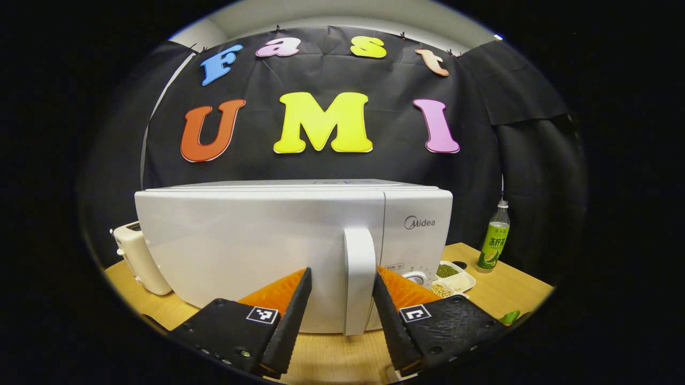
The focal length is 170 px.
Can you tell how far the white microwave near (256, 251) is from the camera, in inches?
The z-distance from the camera to the white microwave near (256, 251) is 5in.

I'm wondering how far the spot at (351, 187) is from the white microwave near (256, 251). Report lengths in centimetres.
The 3D distance between the white microwave near (256, 251) and the spot at (351, 187) comes to 10cm.

